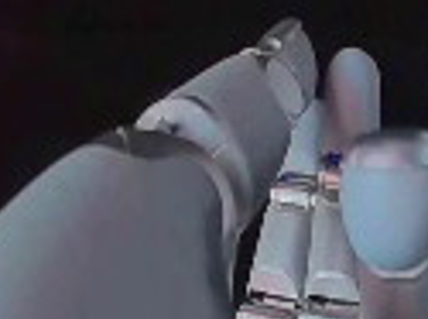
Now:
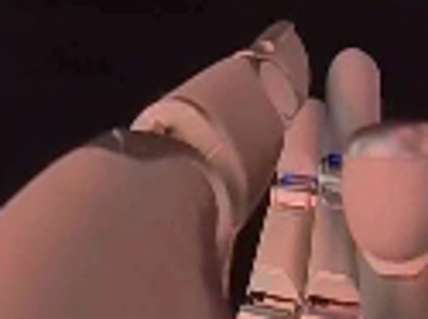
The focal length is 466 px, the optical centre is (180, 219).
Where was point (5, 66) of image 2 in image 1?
[13, 29]
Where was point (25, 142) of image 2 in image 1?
[37, 101]
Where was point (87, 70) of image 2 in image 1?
[95, 26]
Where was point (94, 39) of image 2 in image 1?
out of view
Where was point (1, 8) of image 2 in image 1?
out of view
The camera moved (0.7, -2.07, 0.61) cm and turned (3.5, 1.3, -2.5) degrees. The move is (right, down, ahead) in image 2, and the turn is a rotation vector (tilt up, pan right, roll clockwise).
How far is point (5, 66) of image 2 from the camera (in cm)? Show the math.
Match in image 1: (13, 29)
Lens distortion: too large to triangulate
Estimated depth ≈ 84.1 cm
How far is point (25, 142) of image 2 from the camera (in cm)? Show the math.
Match in image 1: (37, 101)
Lens distortion: too large to triangulate
Estimated depth ≈ 78.0 cm
